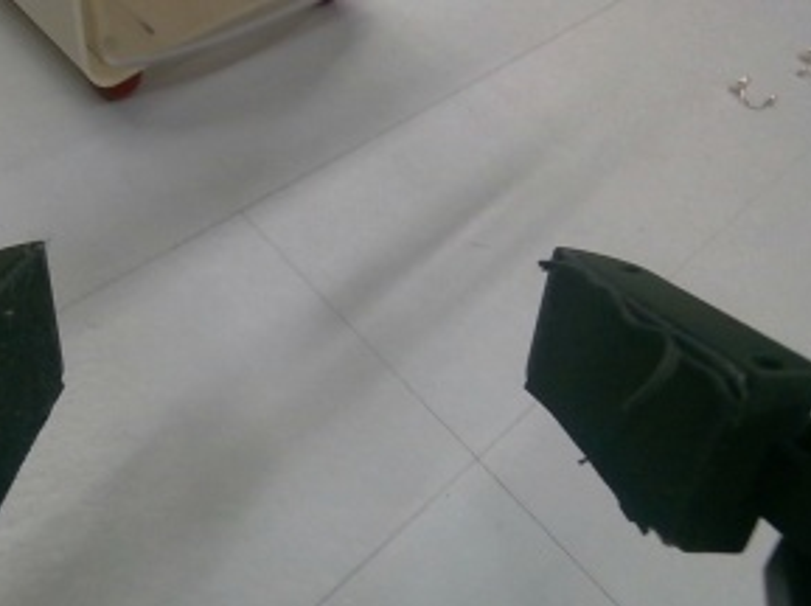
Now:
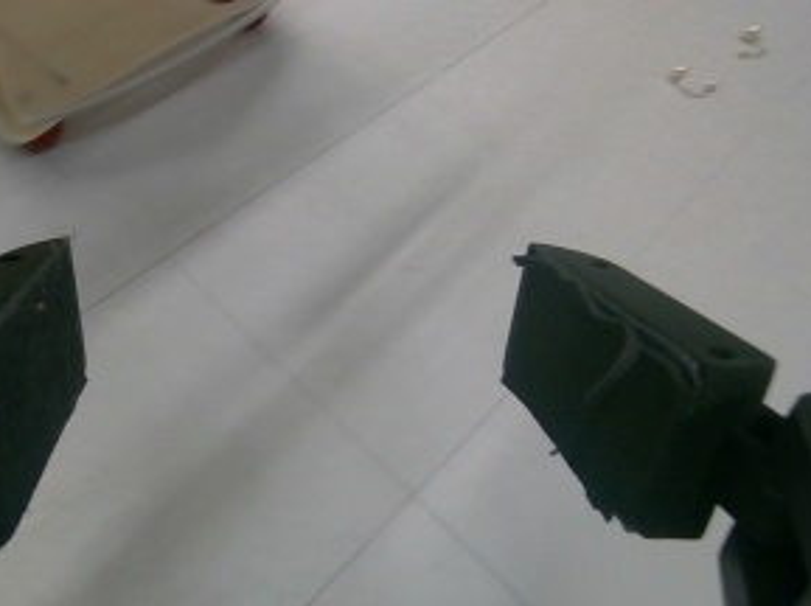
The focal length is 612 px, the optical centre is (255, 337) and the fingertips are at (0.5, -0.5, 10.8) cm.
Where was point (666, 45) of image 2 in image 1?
[728, 57]
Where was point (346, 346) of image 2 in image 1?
[412, 314]
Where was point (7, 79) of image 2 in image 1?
[102, 18]
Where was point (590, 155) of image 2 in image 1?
[653, 154]
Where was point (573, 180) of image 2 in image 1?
[636, 176]
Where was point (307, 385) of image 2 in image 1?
[373, 348]
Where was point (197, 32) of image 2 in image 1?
[277, 1]
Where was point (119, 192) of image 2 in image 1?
[193, 145]
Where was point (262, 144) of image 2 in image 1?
[335, 113]
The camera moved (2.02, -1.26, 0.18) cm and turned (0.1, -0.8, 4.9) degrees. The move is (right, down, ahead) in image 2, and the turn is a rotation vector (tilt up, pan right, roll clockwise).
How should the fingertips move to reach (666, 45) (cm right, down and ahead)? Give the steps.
In image 1: (728, 57)
Lens distortion: small
With the camera's turn undone = (728, 57) rotated by (-0.1, 0.8, -4.9) degrees = (715, 15)
Parallax in x = 715 - 666 = 49 px
Pixels from centre = 715 - 255 = 460 px
Depth = (focal length * move right - pixels from centre * move ahead) / parallax = (612 * 2.02 - 460 * 0.18) / 49 = (1236.24 - 82.8) / 49 = 1153.44 / 49 = 23.5 cm
Right of the camera ~ 16.0 cm
Down from the camera ~ -11.3 cm
Offset = (right, down, depth) - fingertips = (16.0, -11.3, 23.5) - (0.5, -0.5, 10.8) = (15.5, -10.8, 12.7) cm
Would closing now pinch that exact spot? no
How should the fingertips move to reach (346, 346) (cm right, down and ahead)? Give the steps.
In image 1: (412, 314)
Lens distortion: small
With the camera's turn undone = (412, 314) rotated by (-0.1, 0.8, -4.9) degrees = (419, 301)
Parallax in x = 419 - 346 = 73 px
Pixels from centre = 419 - 255 = 164 px
Depth = (focal length * move right - pixels from centre * move ahead) / parallax = (612 * 2.02 - 164 * 0.18) / 73 = (1236.24 - 29.52) / 73 = 1206.72 / 73 = 16.5 cm
Right of the camera = (x - centre x) * depth / focal length = (346 - 255) * 16.5 / 612 = 2.5 cm
Down from the camera = (y - centre y) * depth / focal length = (346 - 337) * 16.5 / 612 = 0.2 cm
Offset = (right, down, depth) - fingertips = (2.5, 0.2, 16.5) - (0.5, -0.5, 10.8) = (2.0, 0.7, 5.7) cm
Would closing now pinch that exact spot? no
